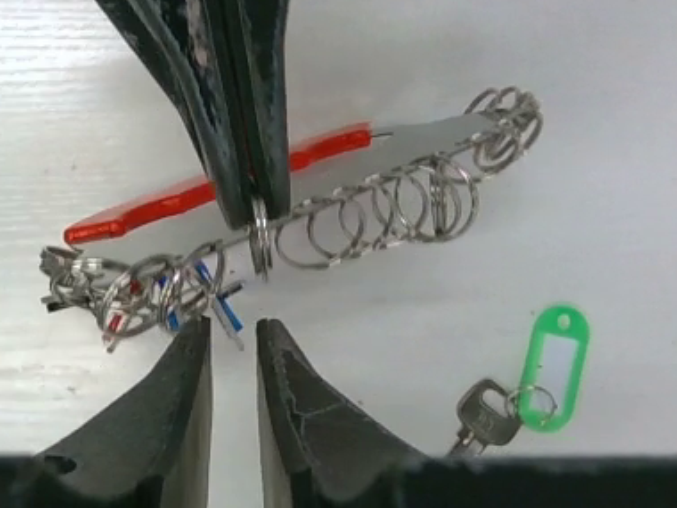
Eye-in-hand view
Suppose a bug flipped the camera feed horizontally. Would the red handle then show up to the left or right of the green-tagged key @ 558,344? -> right
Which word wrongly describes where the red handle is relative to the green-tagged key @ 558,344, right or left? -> right
